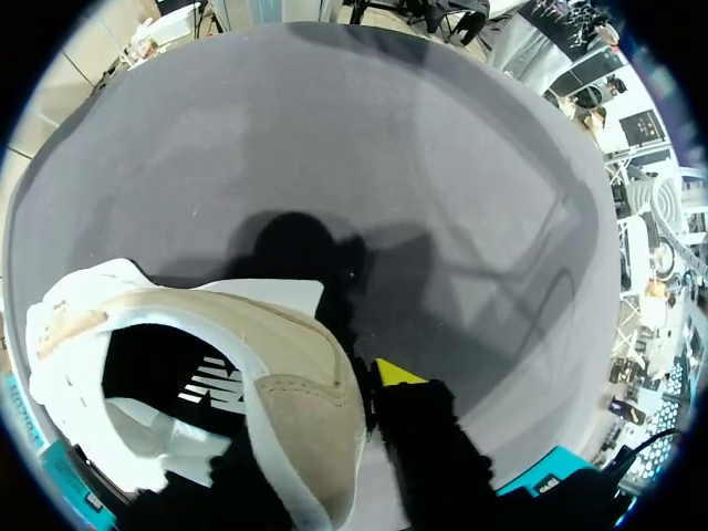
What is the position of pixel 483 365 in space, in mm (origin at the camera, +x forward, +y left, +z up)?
(168, -115, -83)

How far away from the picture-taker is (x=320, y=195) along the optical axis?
0.475 feet

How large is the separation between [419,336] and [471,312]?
49 mm

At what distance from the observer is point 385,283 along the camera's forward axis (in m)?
0.152

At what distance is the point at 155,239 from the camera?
0.124 m

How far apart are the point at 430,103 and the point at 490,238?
130mm

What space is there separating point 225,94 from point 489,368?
32.7cm

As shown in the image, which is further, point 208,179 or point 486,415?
point 486,415

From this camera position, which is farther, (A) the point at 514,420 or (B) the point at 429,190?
(A) the point at 514,420

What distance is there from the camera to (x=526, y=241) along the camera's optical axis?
17.7 cm

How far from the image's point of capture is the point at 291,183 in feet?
0.464

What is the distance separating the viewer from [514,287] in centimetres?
17.4

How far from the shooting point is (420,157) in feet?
0.516

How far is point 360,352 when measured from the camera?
149 mm

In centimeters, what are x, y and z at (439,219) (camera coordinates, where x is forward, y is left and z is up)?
(15.9, -6.4, 3.7)

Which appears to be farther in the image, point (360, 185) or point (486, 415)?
point (486, 415)

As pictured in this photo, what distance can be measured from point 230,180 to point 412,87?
0.172m
